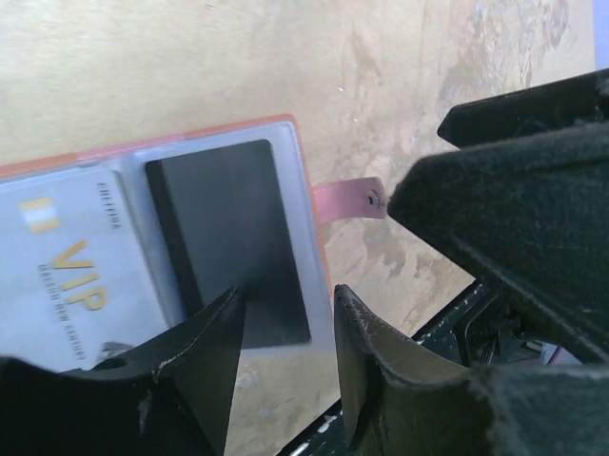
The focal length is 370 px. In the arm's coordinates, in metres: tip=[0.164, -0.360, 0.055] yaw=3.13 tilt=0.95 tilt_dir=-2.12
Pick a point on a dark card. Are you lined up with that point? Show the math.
Dark card: pixel (228, 237)
Spot straight below the gripper: (256, 282)
Error right in the image ~ -0.012 m
Error up in the image ~ 0.021 m
Image right, in the arm's axes = (cos(yaw), sin(yaw)) = (cos(3.13), sin(3.13)) = (-1.000, 0.012)
Image up, in the arm's axes = (-sin(yaw), cos(yaw)) = (-0.012, -1.000)
Move = error right * image right + error up * image up = -0.012 * (-1.000, 0.012) + 0.021 * (-0.012, -1.000) = (0.012, -0.021) m
Goal = tip + move = (0.164, -0.360) + (0.012, -0.021) = (0.176, -0.381) m
Distance to move = sqrt(0.012**2 + (-0.021)**2) = 0.024 m
Lined up (within 0.02 m)? 0.024 >= 0.02, so no
